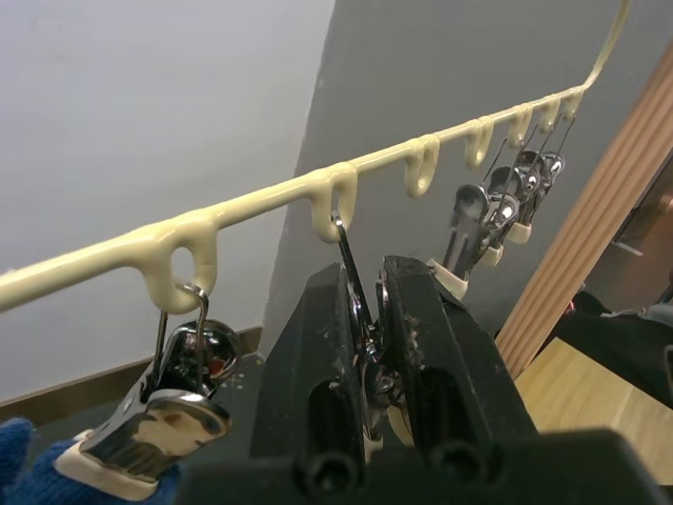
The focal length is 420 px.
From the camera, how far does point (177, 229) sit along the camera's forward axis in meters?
0.080

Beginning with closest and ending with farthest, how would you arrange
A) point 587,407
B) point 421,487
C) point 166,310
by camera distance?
1. point 421,487
2. point 166,310
3. point 587,407

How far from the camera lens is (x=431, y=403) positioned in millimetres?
64

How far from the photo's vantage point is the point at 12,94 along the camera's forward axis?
576 mm

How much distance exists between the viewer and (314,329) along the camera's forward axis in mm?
76

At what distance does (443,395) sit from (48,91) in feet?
2.454

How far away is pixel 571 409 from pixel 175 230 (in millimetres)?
525

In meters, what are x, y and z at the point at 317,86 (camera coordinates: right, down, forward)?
(-0.047, -0.342, 0.863)

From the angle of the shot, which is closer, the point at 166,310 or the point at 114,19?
the point at 166,310

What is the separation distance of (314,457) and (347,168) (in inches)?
2.68

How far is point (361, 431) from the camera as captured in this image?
0.065m

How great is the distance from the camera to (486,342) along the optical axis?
7.5cm

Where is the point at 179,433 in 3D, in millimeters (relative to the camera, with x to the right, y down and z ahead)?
(-45, 51, 114)

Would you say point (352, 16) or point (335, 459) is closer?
point (335, 459)

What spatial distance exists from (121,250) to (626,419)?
577 millimetres

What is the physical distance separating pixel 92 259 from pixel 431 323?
0.194 ft

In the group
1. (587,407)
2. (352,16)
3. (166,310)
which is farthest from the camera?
(352,16)

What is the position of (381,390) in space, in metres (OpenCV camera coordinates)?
(0.009, 0.031, 0.090)

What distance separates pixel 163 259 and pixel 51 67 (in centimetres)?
69.5

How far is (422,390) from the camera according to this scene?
64 millimetres

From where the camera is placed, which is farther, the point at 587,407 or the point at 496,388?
the point at 587,407

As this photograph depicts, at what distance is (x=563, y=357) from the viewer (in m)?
0.543

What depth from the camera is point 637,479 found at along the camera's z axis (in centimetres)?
4.8
